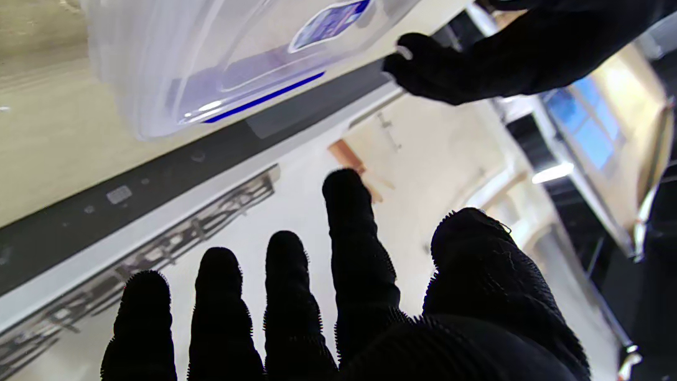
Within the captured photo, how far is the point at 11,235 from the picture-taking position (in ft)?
1.177

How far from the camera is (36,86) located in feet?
0.621

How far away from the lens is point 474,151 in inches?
38.20

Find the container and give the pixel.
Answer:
[210, 36]

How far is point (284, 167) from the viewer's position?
0.613m

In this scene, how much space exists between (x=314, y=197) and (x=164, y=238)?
0.882 feet

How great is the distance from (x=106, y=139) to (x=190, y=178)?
194mm

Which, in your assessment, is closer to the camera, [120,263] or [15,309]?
[15,309]

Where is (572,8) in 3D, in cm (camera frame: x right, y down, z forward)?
(13.1, -10.3, 19.6)

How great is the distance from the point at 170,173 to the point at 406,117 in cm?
57.8

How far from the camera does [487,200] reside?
0.951 metres

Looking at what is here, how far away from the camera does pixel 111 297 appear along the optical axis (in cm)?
39.4

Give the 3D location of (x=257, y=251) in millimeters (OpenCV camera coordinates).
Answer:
(-127, 96, 529)

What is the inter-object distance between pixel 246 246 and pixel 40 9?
1.345ft

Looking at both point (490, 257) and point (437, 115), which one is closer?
point (490, 257)

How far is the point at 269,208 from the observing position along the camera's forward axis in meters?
0.566

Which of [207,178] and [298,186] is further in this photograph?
[298,186]

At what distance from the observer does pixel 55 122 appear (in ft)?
0.770
